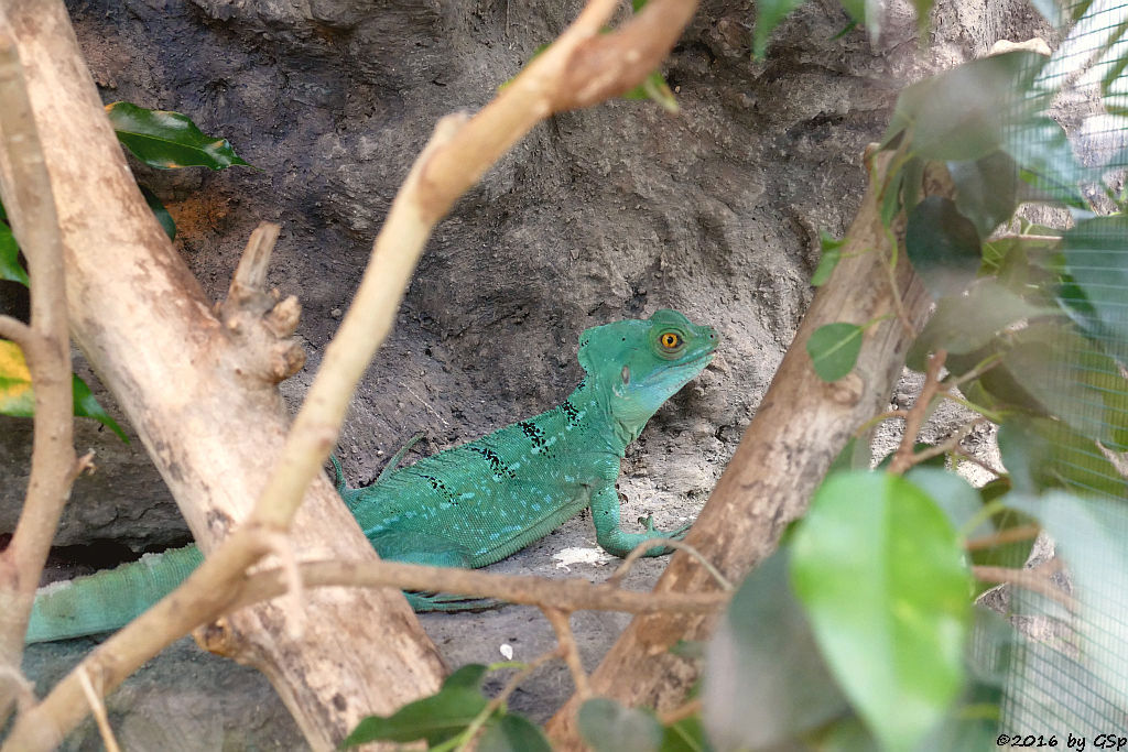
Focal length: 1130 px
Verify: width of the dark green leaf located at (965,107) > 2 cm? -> Yes.
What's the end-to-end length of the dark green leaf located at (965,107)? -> 7.5 cm.
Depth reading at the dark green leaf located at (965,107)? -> 46.8 cm.
